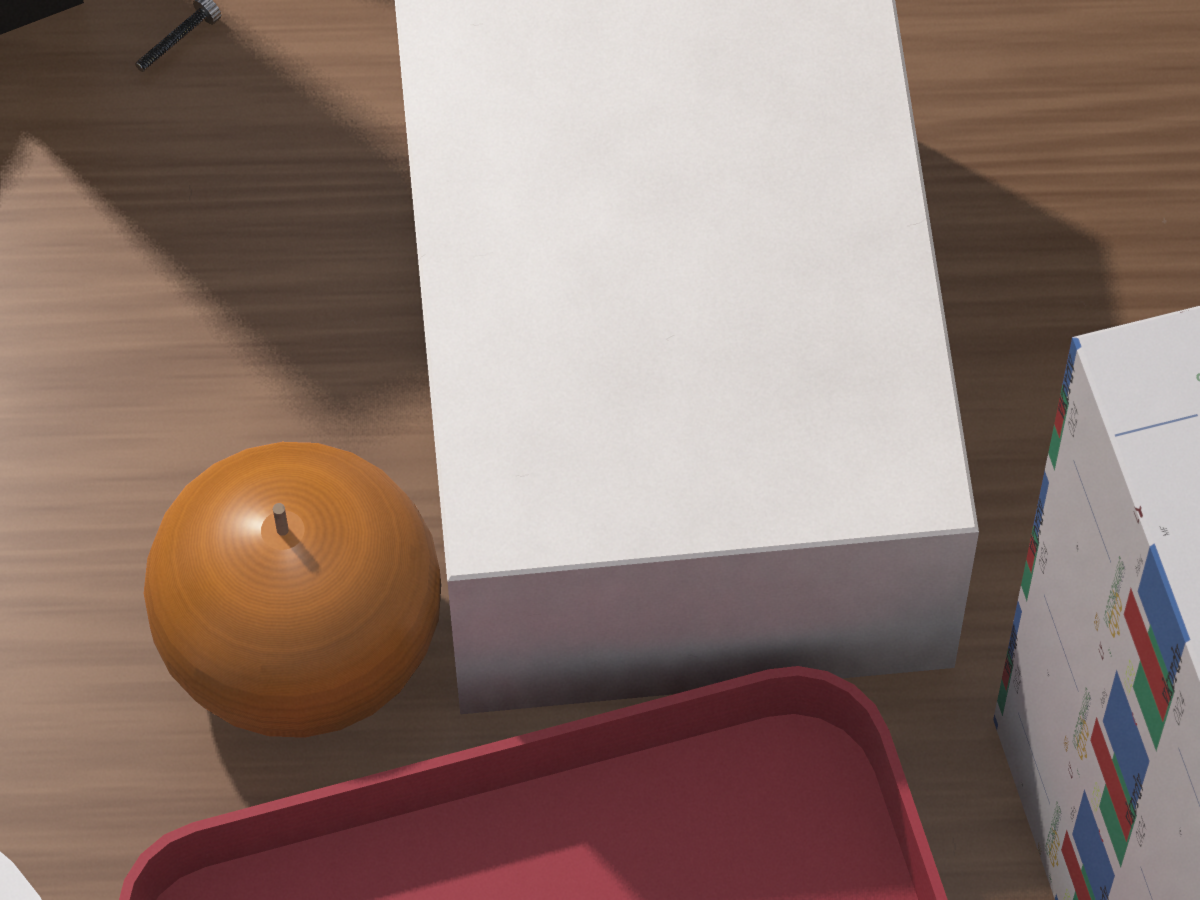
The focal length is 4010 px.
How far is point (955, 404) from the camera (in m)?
0.821
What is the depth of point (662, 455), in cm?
81.6
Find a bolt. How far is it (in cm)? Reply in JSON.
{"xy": [181, 31], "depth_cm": 94.0}
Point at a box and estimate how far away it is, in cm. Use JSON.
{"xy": [681, 345], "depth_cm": 82.8}
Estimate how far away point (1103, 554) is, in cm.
72.6
